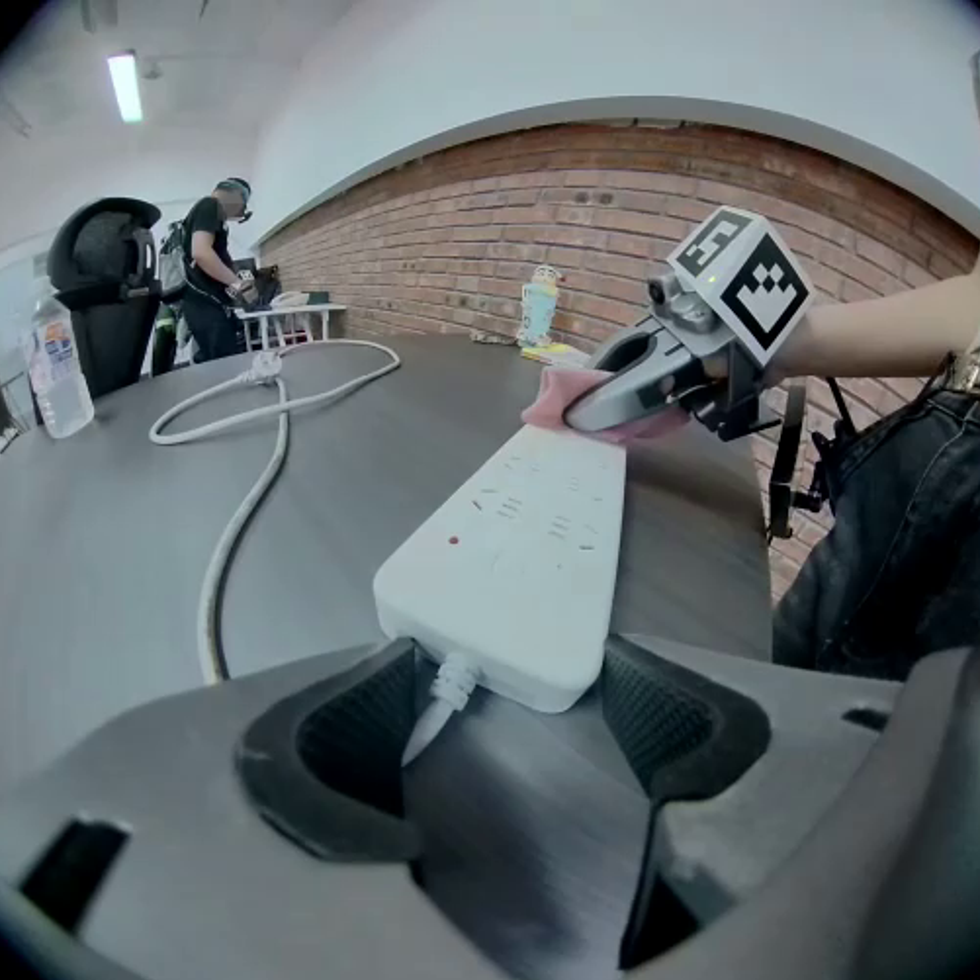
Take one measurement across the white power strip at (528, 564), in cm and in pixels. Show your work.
Real span: about 8.6 cm
Opposite edges: (413, 532), (615, 588)
Span in the image = sqrt((615 - 413)^2 + (588 - 532)^2) = 210 px
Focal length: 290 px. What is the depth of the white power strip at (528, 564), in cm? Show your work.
Depth = focal length * real span / span in the image = 290 * 8.6 / 210 = 11.9 cm
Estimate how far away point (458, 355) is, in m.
0.555
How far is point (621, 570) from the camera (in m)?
0.165
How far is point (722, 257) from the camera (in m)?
0.121
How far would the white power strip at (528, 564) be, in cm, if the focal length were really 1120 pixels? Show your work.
Depth = focal length * real span / span in the image = 1120 * 8.6 / 210 = 45.9 cm
